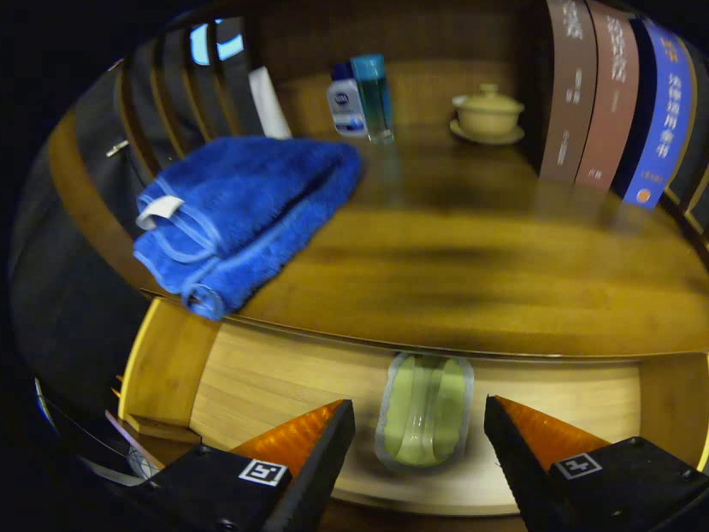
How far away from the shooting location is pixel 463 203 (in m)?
0.209

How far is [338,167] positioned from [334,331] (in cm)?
15.7

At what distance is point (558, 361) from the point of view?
4.39 inches

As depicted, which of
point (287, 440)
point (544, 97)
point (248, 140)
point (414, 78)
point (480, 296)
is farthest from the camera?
point (414, 78)

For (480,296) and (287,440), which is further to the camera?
(480,296)

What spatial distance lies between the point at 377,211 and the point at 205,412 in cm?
31.4

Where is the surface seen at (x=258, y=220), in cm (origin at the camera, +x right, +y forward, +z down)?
(-6.8, 18.6, -3.7)

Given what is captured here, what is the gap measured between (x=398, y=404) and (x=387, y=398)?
0.49 inches

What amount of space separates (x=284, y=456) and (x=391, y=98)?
1.448ft

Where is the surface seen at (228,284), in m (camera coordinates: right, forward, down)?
(-0.082, 0.169, 0.012)

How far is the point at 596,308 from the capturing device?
11.7 centimetres

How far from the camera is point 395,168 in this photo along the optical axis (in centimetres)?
27.1

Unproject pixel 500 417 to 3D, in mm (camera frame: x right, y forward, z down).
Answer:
(63, 97, 80)

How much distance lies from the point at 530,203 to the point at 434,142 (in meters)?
0.168

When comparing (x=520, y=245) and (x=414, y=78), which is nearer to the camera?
(x=520, y=245)

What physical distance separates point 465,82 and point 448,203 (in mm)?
240

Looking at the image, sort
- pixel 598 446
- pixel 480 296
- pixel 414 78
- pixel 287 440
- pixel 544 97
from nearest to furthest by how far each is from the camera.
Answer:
pixel 598 446 → pixel 287 440 → pixel 480 296 → pixel 544 97 → pixel 414 78

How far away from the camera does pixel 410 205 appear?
221 millimetres

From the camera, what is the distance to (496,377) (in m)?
0.185

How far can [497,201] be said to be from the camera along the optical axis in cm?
20.2

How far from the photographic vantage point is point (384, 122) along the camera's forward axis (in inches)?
12.26

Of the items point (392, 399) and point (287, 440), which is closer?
point (287, 440)

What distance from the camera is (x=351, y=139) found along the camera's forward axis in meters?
0.353
